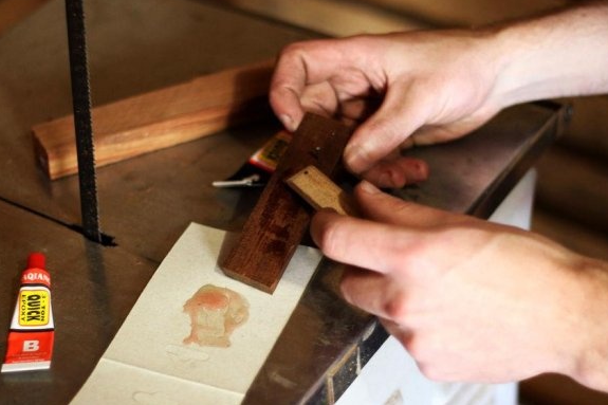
How wide is the glue tube at pixel (32, 320) from the gripper's point of view (centimeters)? Just the number. -> 2.4
Give me the width of the dark wood block at pixel (283, 206), please. In centimeters, please. Just the number. -> 3.5
Set the gripper width for the wooden block at pixel (158, 117): how wide is it (centimeters)? Just the number. -> 4.0
